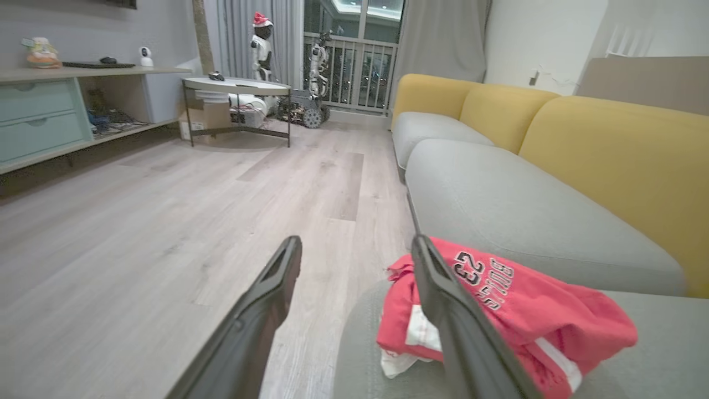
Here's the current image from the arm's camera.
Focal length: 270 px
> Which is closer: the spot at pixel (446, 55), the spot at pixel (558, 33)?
spot at pixel (558, 33)
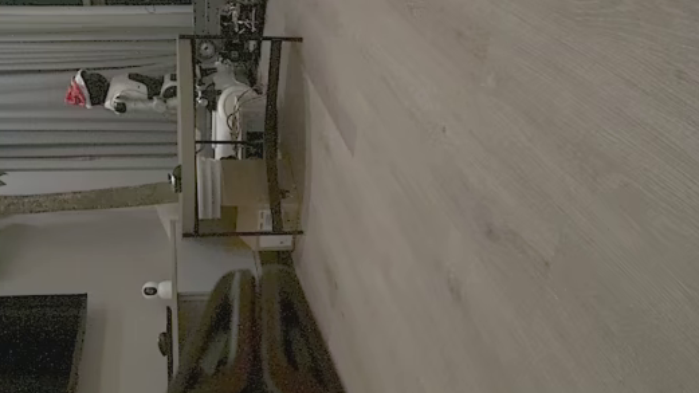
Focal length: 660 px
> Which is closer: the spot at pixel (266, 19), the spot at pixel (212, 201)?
spot at pixel (212, 201)
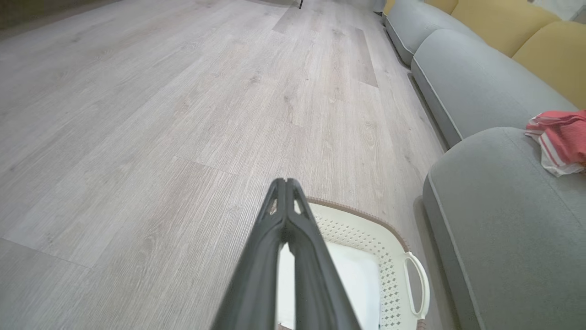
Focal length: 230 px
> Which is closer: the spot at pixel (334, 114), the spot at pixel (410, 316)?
spot at pixel (410, 316)
